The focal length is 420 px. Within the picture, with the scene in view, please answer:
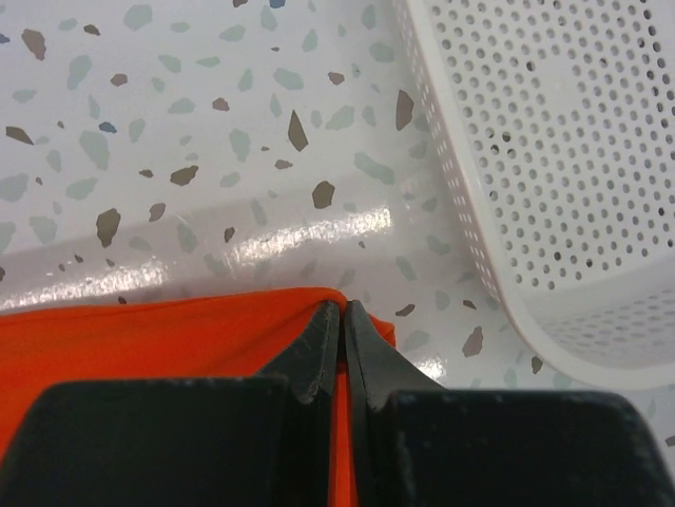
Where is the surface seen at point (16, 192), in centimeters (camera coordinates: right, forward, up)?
(-20.9, 25.9, 4.3)

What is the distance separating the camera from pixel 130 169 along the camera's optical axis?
26.6 centimetres

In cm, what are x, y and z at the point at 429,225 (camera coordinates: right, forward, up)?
(5.7, 28.5, 2.4)

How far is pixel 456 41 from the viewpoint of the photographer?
28.1 centimetres

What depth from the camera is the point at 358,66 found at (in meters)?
0.279

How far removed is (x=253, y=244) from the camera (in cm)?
27.4

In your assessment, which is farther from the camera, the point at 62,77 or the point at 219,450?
the point at 62,77

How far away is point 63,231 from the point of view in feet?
0.860

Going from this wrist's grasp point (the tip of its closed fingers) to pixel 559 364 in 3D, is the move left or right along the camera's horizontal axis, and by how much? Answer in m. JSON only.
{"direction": "right", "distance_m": 0.106}

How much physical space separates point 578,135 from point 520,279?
111 mm

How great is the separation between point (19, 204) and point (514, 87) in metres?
0.335

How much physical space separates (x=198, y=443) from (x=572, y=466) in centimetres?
2.7

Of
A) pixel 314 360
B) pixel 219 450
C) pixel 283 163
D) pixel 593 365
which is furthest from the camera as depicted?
pixel 283 163

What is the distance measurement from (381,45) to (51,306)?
276mm

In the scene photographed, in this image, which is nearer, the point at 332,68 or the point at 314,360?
the point at 314,360

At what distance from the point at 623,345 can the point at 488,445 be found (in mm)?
251

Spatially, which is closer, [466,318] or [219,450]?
[219,450]

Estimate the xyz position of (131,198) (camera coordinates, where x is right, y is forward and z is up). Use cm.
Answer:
(-13.9, 26.6, 4.0)

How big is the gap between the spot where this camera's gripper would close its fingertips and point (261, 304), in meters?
0.086

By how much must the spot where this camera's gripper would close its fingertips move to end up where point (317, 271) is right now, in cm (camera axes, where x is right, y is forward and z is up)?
(-1.7, 12.8, 1.0)

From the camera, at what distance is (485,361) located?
0.289 m

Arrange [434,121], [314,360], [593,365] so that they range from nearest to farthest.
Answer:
[314,360], [593,365], [434,121]

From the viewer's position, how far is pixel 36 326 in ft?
0.776

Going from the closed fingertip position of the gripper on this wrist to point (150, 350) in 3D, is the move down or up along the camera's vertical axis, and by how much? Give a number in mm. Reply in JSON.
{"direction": "down", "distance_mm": 32}

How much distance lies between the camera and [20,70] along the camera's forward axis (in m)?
0.259

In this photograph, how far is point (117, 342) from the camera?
23.3 cm

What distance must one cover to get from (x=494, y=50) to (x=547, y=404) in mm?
308
